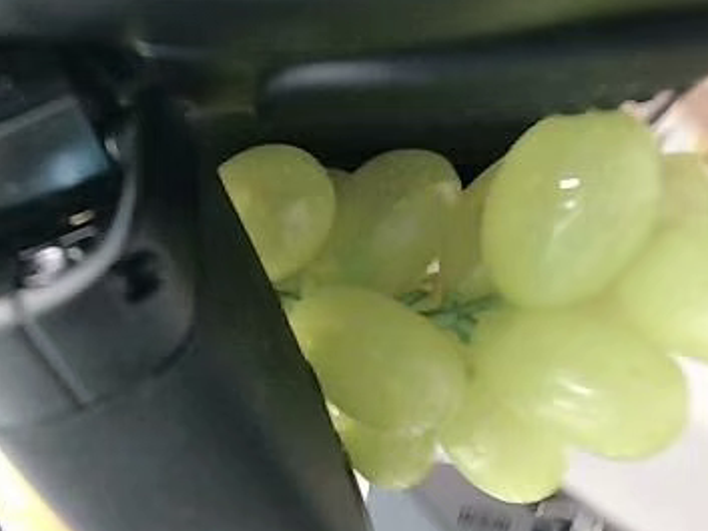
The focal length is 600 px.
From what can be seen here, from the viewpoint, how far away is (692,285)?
80 mm

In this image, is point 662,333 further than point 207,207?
Yes

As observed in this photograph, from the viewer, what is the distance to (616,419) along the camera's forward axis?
83mm

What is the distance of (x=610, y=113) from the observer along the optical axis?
0.08m

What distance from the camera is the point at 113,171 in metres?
0.05

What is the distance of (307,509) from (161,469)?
1.9 centimetres

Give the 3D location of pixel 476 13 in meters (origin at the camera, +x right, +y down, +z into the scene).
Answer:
(0.009, -0.020, 0.052)

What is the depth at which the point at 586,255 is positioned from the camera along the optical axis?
81 mm

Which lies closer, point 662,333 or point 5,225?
point 5,225

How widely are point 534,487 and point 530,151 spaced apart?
53 millimetres

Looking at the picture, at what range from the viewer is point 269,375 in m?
0.06

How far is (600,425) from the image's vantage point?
0.08m

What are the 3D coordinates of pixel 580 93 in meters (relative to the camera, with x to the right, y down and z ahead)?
(0.023, -0.017, 0.067)

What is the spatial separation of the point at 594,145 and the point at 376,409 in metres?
0.04

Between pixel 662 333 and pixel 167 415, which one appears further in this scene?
pixel 662 333

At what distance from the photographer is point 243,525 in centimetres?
6.0

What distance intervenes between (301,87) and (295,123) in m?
0.01

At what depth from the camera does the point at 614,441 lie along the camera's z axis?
8.5cm

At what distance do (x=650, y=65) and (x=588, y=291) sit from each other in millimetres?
34

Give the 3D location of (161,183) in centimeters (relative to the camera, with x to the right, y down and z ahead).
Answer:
(-1.6, -0.7, 5.0)

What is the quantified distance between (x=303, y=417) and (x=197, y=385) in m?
0.02
